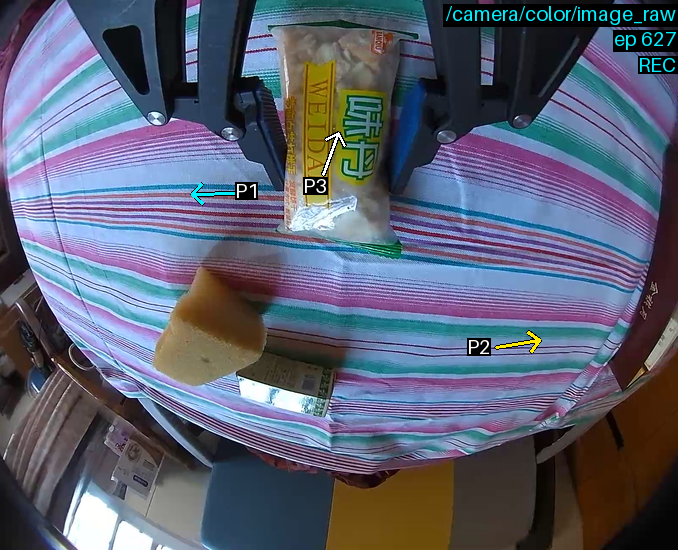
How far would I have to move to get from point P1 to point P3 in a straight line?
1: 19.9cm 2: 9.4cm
2
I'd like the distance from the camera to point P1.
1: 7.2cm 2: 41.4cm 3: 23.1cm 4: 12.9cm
4
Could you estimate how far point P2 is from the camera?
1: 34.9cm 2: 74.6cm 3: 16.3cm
3
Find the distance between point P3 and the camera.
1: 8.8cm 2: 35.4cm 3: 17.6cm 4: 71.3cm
1
